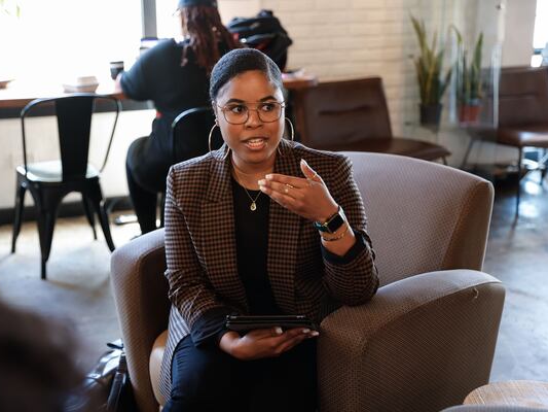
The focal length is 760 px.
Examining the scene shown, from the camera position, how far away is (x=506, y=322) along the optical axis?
3120 millimetres

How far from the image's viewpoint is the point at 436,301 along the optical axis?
179cm

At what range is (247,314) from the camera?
1.93 metres

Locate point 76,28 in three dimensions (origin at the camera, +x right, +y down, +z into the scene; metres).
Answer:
(-1.14, -1.03, 4.38)

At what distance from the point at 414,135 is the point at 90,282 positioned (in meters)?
2.27

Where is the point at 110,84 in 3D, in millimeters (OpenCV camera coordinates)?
(-820, -606, 3794)

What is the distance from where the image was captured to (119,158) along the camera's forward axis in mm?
4469

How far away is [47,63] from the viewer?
4371mm

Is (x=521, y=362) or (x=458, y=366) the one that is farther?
(x=521, y=362)

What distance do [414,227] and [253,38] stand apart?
6.39ft

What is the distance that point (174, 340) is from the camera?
191cm

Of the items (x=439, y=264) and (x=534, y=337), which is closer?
(x=439, y=264)

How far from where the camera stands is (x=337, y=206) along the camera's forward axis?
1728 mm

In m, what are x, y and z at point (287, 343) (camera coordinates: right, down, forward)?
(0.03, 0.32, 1.74)

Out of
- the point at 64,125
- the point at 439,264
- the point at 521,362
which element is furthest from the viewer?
the point at 64,125

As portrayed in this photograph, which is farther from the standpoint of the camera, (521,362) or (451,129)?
(451,129)

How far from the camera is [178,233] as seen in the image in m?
1.93

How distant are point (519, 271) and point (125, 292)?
89.1 inches

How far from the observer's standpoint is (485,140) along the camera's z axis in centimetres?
463

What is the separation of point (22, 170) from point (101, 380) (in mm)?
1794

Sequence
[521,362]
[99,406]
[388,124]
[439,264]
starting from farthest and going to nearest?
[388,124]
[521,362]
[439,264]
[99,406]

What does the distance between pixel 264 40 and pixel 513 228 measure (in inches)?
69.5

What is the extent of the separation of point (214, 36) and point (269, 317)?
1.82 metres
